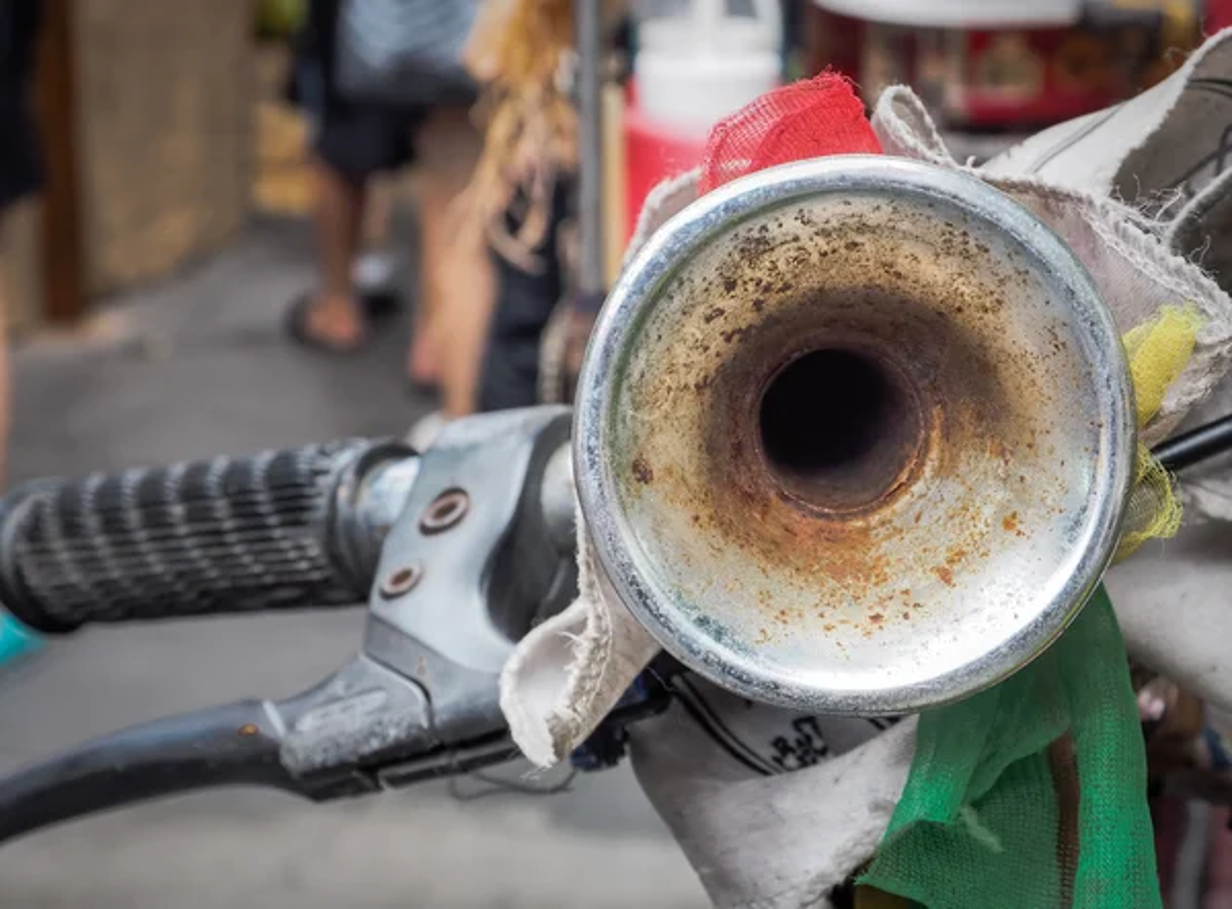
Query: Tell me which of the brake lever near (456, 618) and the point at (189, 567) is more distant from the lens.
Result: Farther: the point at (189, 567)
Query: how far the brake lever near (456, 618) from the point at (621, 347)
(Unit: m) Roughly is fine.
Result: Just about 0.08 meters.
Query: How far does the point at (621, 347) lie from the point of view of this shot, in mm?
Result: Approximately 378 millimeters.
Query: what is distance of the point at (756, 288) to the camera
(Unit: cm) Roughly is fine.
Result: Somewhere near 39 centimeters.
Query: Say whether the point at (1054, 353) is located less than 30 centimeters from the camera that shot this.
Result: No
